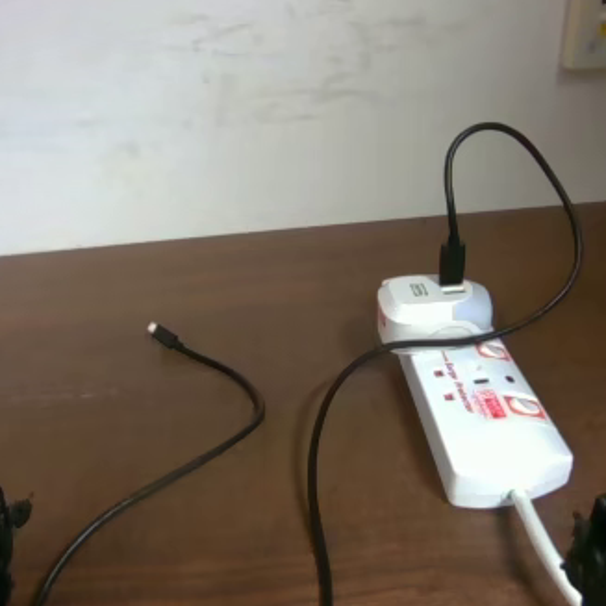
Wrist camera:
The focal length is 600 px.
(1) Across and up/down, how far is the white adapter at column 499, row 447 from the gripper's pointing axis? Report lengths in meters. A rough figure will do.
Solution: 0.10 m right, 0.12 m down
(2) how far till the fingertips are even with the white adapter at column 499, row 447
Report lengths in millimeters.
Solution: ~173 mm
